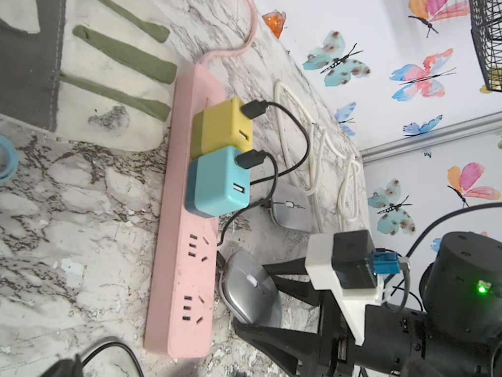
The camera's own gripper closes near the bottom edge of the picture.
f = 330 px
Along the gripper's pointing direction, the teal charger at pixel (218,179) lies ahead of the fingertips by 145 mm.
